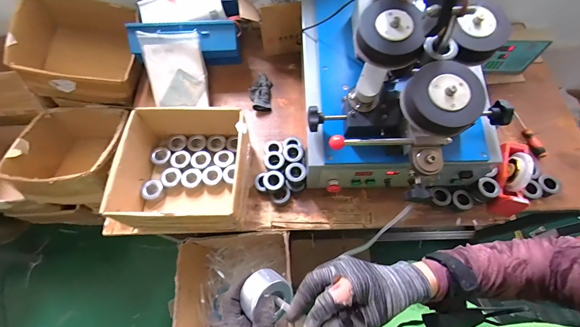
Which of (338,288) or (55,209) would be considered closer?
(338,288)

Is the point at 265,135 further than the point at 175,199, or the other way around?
the point at 265,135

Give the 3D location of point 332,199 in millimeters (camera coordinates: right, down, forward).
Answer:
(132, 111, 851)

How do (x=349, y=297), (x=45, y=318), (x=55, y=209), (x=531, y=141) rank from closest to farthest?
1. (x=349, y=297)
2. (x=531, y=141)
3. (x=55, y=209)
4. (x=45, y=318)

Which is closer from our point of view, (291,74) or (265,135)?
(265,135)

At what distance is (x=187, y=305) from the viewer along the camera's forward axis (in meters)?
0.775

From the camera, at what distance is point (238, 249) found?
3.271ft

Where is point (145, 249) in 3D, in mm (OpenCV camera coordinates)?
(-758, 448, 1443)

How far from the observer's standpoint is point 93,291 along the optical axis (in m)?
1.373

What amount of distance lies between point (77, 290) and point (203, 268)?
3.050 ft

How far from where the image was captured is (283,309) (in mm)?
334

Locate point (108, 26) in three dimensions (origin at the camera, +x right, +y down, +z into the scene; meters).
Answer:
(-0.659, -0.496, 0.998)

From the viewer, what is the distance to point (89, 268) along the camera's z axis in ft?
4.621

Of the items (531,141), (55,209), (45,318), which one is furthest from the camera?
(45,318)

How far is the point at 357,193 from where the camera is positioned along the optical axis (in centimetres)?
86.0

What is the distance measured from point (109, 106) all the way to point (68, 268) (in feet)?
3.036

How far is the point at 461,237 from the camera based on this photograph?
1335 millimetres

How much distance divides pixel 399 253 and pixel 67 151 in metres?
1.567

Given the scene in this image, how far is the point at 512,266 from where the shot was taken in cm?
33.8

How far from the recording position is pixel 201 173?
2.757 feet

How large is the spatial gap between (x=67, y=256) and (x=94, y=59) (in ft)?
3.381

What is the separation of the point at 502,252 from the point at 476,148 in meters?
0.446

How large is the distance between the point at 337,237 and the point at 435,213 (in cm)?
59.9
